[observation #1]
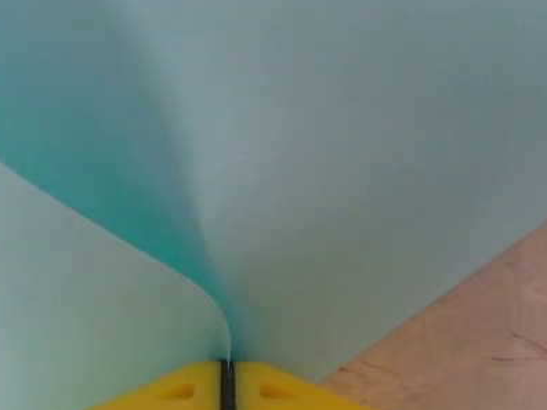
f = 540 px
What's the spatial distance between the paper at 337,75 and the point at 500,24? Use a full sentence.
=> The distance of the paper at 337,75 from the point at 500,24 is about 2.2 cm.
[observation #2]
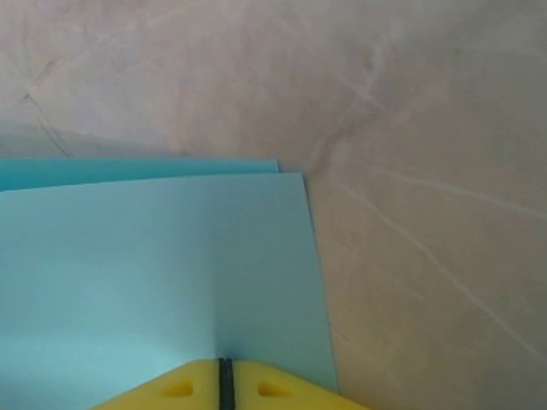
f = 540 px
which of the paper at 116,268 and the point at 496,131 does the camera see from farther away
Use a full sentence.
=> Looking at the paper at 116,268 and the point at 496,131, the one further back is the paper at 116,268.
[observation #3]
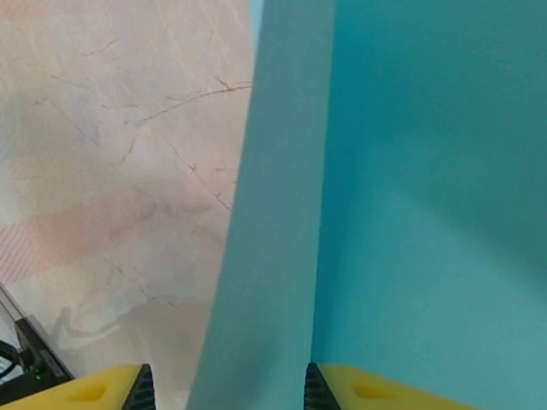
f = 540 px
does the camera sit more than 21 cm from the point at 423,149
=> No.
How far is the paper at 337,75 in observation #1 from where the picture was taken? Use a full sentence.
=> The paper at 337,75 in observation #1 is at a depth of 7.7 cm.
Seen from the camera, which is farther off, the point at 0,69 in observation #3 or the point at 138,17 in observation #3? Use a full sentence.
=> When the point at 0,69 in observation #3 and the point at 138,17 in observation #3 are compared by camera distance, the farther is the point at 0,69 in observation #3.
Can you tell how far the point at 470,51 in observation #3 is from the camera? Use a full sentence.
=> The scene depth at the point at 470,51 in observation #3 is 10.3 cm.
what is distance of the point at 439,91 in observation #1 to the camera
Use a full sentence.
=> The photo places the point at 439,91 in observation #1 at a depth of 7.6 cm.
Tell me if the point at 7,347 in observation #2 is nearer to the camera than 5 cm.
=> No.
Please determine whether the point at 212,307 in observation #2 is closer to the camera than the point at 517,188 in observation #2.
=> No.
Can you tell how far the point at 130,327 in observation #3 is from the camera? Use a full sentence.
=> The camera is separated from the point at 130,327 in observation #3 by 29.0 cm.
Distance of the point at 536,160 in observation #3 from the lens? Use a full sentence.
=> The point at 536,160 in observation #3 appears at a camera distance of 10.0 cm.
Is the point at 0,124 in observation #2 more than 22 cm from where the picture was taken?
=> No.
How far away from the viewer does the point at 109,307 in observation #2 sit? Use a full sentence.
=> The scene depth at the point at 109,307 in observation #2 is 9.6 cm.
